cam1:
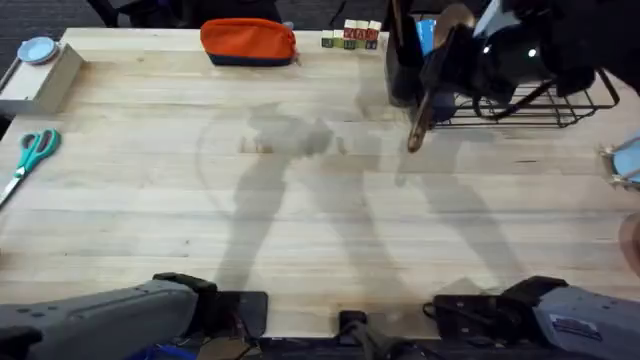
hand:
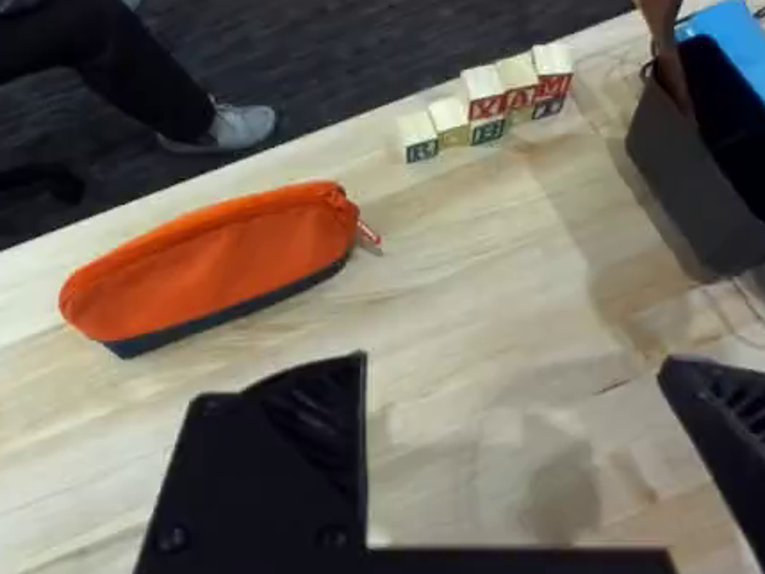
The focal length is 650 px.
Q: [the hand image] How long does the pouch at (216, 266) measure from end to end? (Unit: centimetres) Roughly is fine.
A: ~23 centimeters
